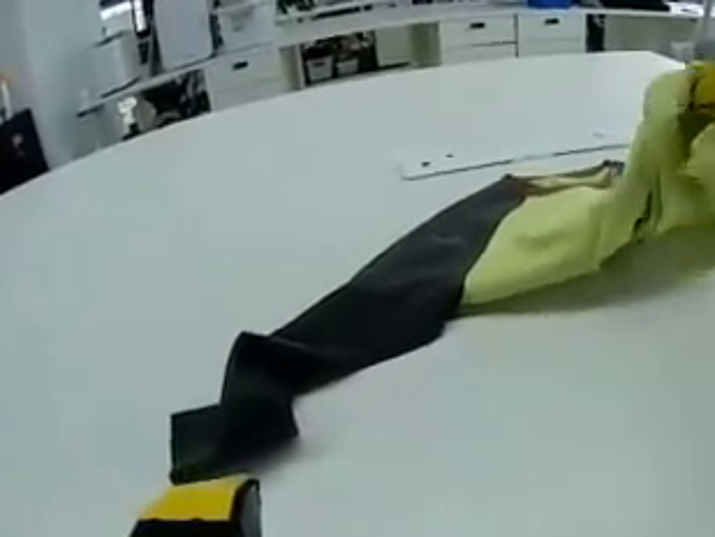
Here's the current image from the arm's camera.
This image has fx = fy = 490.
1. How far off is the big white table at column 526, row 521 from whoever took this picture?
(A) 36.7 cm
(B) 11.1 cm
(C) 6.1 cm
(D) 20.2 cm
D
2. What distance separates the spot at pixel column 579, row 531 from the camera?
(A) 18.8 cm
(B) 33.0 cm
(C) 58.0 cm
A
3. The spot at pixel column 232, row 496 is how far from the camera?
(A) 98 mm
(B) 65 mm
A
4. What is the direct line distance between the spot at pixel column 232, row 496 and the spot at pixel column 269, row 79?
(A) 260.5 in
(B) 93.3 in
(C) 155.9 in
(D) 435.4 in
B
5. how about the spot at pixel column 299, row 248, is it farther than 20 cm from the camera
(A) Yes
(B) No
A
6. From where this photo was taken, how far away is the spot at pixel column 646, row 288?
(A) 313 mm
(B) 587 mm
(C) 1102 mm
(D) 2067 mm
A
